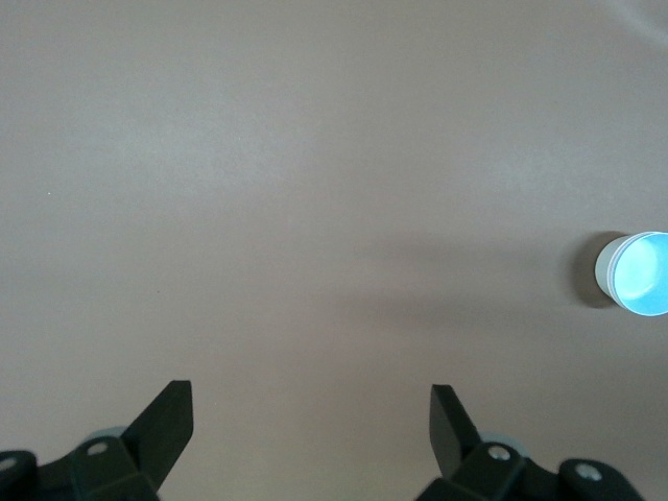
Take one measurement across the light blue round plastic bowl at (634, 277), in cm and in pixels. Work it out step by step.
Actual size ~ 10.8 cm
Edge pixels: (632, 236), (632, 311)
Apparent size = 311 - 236 = 75 px
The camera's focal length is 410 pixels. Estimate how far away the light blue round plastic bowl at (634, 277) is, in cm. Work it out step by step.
Depth = focal length * actual size / apparent size = 410 * 10.8 / 75 = 59.0 cm
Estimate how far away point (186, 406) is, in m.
0.146
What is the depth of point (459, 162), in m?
0.589
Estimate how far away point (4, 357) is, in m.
0.609
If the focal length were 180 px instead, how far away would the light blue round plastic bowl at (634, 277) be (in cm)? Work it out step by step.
Depth = focal length * actual size / apparent size = 180 * 10.8 / 75 = 25.9 cm
